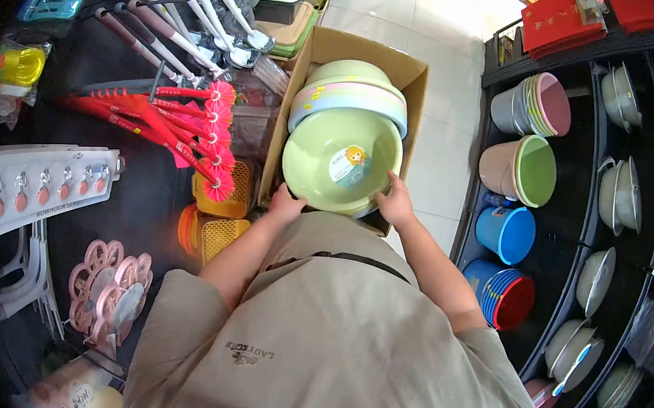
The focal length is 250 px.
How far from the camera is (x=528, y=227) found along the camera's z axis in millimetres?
1160

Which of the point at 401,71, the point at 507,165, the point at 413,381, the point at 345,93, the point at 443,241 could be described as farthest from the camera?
the point at 443,241

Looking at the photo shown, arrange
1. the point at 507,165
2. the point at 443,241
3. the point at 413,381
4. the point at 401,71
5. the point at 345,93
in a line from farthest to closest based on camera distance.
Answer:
1. the point at 443,241
2. the point at 507,165
3. the point at 401,71
4. the point at 345,93
5. the point at 413,381

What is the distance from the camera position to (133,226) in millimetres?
938

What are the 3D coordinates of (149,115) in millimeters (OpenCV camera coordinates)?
(-266, -132, 285)

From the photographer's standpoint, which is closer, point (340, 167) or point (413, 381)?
point (413, 381)

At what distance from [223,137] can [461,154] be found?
1500 millimetres

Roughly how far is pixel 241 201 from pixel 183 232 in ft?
1.124

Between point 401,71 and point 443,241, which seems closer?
point 401,71

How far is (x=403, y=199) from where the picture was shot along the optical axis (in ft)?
1.817

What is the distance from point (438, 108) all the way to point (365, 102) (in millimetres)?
1093

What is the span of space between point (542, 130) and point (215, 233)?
5.706 feet

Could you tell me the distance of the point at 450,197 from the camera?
1565mm

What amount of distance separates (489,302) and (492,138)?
1072mm

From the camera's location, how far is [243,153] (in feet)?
3.415

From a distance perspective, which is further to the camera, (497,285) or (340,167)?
(497,285)

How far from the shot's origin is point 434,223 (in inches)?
63.12

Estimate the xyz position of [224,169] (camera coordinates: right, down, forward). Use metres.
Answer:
(-0.288, -0.098, 0.654)

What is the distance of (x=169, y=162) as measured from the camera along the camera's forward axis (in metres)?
0.951

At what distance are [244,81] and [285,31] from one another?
0.985ft

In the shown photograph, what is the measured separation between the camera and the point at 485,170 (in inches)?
50.45

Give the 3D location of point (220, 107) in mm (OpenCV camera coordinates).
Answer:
(-311, -277, 637)

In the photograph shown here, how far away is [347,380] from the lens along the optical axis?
0.580ft
